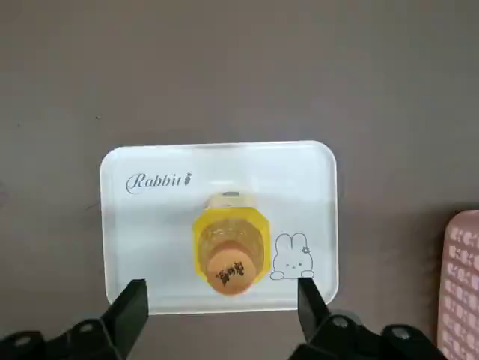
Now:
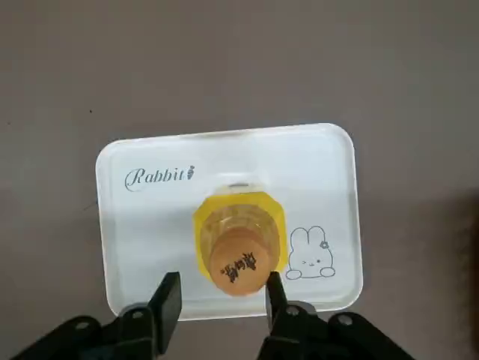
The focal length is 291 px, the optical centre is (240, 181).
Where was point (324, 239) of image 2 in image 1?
[306, 245]
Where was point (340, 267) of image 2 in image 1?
[318, 270]
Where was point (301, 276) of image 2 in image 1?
[284, 277]
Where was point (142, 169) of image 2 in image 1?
[143, 174]
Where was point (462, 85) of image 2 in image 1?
[434, 112]
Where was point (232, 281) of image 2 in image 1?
[224, 284]
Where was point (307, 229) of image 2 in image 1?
[291, 235]
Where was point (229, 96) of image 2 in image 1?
[226, 111]
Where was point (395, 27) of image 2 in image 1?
[378, 56]
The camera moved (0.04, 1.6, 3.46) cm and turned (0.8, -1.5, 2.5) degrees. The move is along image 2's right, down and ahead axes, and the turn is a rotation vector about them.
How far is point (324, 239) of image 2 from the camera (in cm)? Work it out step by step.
Same point in image 1: (306, 245)
Lens distortion: small
Without the rotation = (306, 245) rotated by (-0.8, 1.5, -2.5) degrees = (317, 247)
Parallax in y = 247 - 239 = 8 px, too small to triangulate
Estimated depth ≈ 34.6 cm
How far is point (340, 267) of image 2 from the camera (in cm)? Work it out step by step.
Same point in image 1: (318, 270)
Lens distortion: small
Without the rotation = (318, 270) rotated by (-0.8, 1.5, -2.5) degrees = (331, 271)
Parallax in x = 331 - 340 = -9 px, too small to triangulate
Estimated depth ≈ 34.6 cm
